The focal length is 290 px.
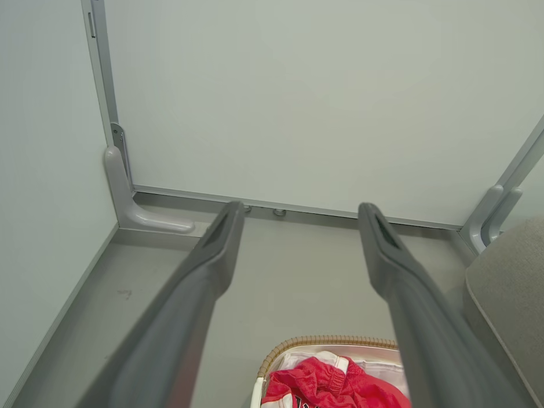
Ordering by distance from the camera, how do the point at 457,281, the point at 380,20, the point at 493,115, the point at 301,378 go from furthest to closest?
the point at 457,281 → the point at 493,115 → the point at 380,20 → the point at 301,378

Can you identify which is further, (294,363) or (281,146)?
(281,146)

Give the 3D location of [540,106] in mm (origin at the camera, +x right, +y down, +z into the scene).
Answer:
(627, -228, 583)

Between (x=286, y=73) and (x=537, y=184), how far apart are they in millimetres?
767

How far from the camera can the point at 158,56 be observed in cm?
53.7

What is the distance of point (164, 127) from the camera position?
628 millimetres

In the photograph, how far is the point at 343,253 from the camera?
0.759 meters

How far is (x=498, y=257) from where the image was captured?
51.1cm

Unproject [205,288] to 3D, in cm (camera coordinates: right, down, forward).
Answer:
(-1.7, 2.2, 7.5)

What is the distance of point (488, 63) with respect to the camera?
20.91 inches

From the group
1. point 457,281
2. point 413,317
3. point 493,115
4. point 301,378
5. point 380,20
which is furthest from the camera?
point 457,281

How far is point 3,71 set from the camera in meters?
0.286

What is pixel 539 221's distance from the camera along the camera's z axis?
1.531 feet

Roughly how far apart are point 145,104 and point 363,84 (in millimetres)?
458

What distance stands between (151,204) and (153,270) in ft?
0.733

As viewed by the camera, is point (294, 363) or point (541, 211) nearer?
point (294, 363)

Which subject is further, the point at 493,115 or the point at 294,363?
the point at 493,115

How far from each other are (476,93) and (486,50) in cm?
8.7

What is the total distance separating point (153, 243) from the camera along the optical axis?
27.49 inches

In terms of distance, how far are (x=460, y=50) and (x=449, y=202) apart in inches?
16.04

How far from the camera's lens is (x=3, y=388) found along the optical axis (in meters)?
0.350

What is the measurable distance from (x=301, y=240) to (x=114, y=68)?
1.899 ft

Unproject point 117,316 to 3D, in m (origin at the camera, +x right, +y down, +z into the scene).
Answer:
(-0.292, 0.215, 0.554)
